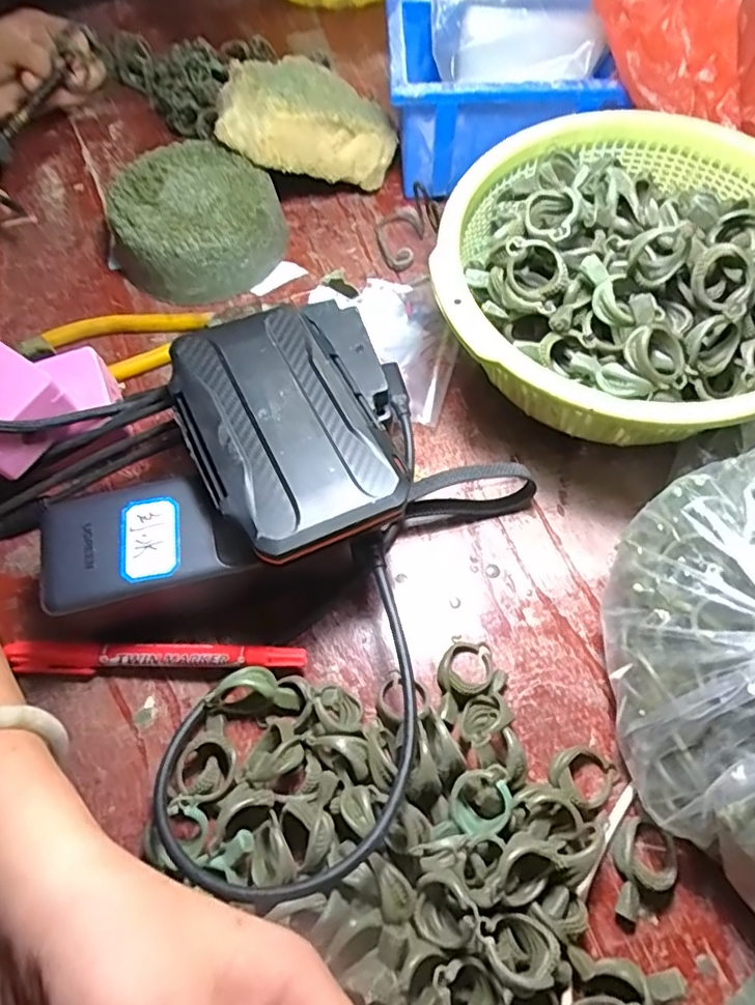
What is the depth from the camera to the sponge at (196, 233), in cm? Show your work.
Edges: (108, 223), (286, 223)
True span across the line of sight ≈ 11.5 cm
Span in the image = 286 − 108 = 178 px
Focal length ≈ 600 px
Distance from the camera = focal length × true span ÷ span in the image = 600 × 11.5 ÷ 178 = 38.8 cm
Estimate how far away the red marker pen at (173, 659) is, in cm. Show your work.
Edges: (7, 659), (307, 662)
True span across the line of sight ≈ 13.8 cm
Span in the image = √((307 − 7)² + (662 − 659)²) = 300 px
Distance from the camera = focal length × true span ÷ span in the image = 600 × 13.8 ÷ 300 = 27.6 cm
